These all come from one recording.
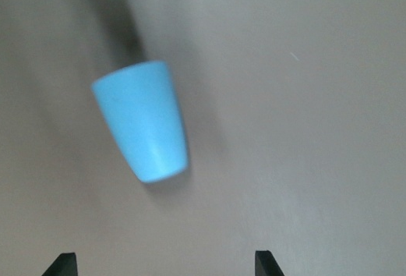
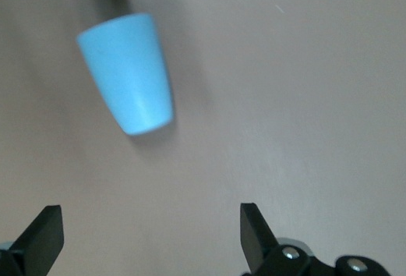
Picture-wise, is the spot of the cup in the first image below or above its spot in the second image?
below
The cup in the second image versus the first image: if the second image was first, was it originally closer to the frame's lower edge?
no
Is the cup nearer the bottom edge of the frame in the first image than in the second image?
yes
